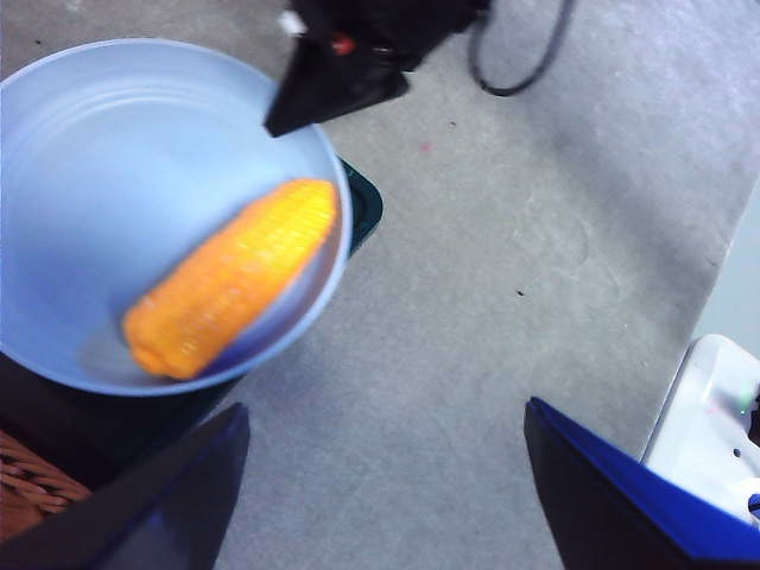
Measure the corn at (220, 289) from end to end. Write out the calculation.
Physical size ≈ 14.7 cm
Endpoints: (139, 364), (333, 187)
Size in pixels = √((333 − 139)² + (364 − 187)²) = 263 px
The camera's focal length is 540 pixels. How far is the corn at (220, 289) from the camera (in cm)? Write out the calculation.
Depth = focal length × physical size / size in pixels = 540 × 14.7 / 263 = 30.2 cm
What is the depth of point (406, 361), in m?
0.350
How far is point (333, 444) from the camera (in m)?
0.319
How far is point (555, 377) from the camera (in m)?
0.374
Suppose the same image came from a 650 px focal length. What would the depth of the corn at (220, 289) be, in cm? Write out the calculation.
Depth = focal length × physical size / size in pixels = 650 × 14.7 / 263 = 36.3 cm
